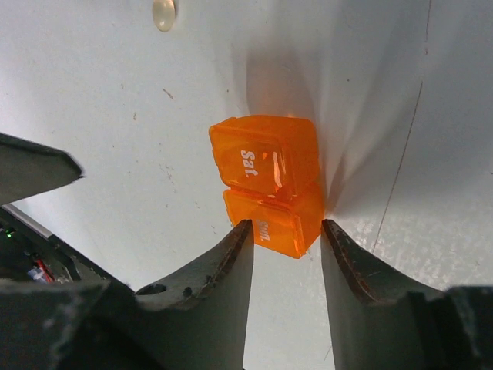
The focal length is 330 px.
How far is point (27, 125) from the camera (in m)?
0.27
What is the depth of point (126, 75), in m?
0.18
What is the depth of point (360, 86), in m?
0.12
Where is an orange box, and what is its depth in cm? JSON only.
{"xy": [265, 146], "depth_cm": 12.1}
